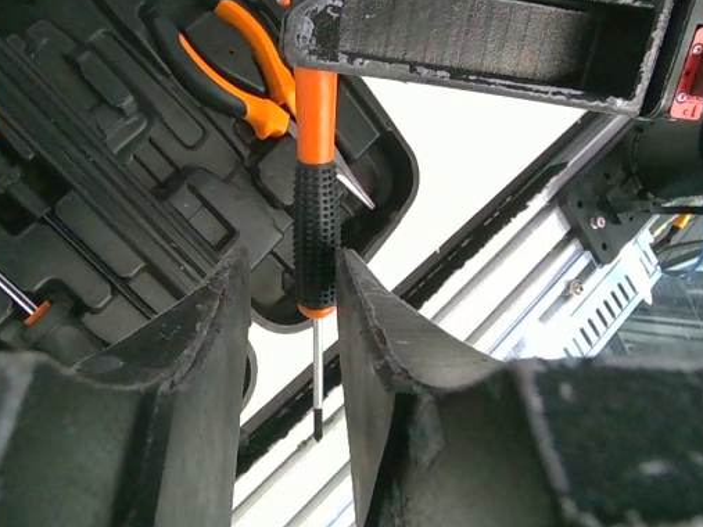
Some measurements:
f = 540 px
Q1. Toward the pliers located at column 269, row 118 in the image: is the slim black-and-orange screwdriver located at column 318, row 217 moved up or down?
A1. up

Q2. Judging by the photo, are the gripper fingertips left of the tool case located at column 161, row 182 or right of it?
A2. right

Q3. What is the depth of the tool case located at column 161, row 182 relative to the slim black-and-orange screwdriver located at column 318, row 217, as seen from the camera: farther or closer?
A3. farther

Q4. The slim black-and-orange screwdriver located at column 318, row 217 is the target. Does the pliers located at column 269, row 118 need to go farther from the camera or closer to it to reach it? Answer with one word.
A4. closer

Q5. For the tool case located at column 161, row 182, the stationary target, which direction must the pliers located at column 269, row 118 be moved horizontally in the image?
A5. left

